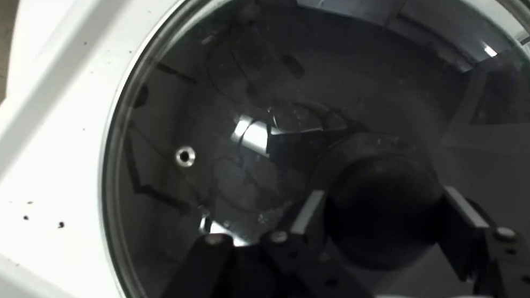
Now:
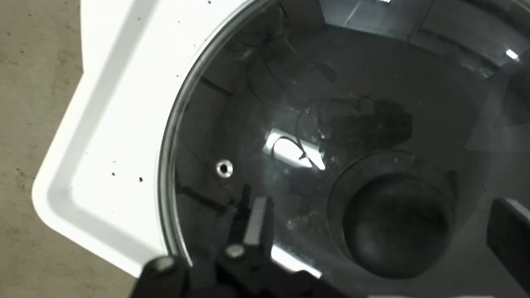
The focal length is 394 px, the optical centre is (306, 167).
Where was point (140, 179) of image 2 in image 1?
[61, 224]
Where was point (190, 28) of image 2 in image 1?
hidden
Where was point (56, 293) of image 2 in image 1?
out of view
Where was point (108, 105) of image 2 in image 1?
[32, 135]
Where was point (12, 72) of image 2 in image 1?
out of view
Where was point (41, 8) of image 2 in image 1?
out of view
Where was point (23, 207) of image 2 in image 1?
out of view
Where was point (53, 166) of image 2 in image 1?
out of view
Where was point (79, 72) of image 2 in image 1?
out of view
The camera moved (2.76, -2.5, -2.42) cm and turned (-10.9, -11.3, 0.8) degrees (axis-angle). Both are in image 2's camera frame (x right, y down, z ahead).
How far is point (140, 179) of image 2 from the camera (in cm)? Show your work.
Same point in image 1: (61, 224)
Lens distortion: small
Without the rotation = (61, 224) rotated by (10.9, 11.3, -0.8) degrees = (160, 149)
Parallax in y = 149 - 179 = -30 px
Pixels from centre = 149 - 167 = -18 px
Depth = (focal length * move down - pixels from centre * move ahead) / parallax = (394 * (-2.5) - (-18) * (-2.42)) / (-30) = (-985 - 43.56) / (-30) = -1028.56 / (-30) = 34.3 cm
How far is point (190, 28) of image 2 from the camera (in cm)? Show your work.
Same point in image 1: hidden, so can't triangulate
Estimated depth ~ 31.4 cm
